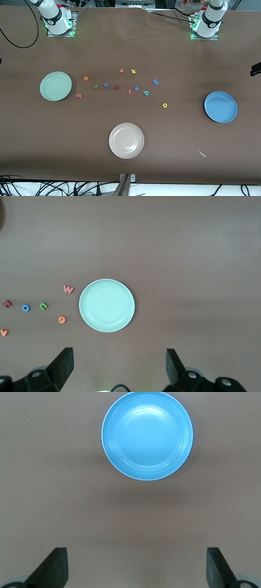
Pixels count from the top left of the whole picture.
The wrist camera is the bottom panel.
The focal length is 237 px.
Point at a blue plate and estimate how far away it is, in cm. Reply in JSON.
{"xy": [147, 434], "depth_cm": 52.7}
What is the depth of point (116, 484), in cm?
56.0
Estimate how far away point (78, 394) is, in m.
0.512
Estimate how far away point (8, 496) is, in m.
0.566
